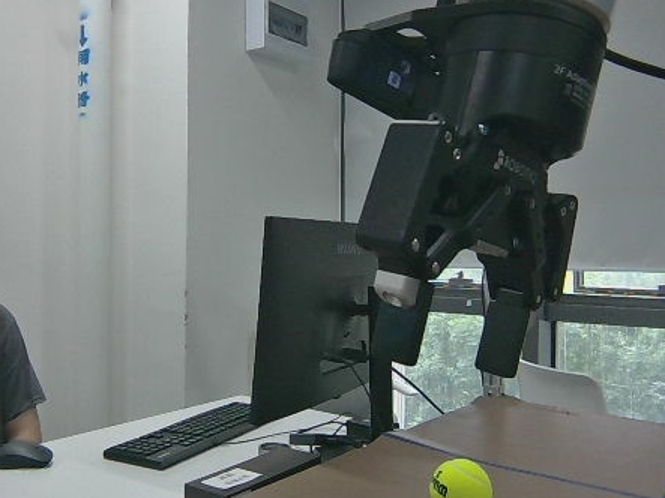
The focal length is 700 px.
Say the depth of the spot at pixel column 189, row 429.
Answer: 1438 millimeters.
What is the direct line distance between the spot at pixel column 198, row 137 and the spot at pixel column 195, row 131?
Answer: 25 millimeters.
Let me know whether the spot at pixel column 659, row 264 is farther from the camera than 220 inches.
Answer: No.
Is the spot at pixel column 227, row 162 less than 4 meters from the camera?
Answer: Yes.
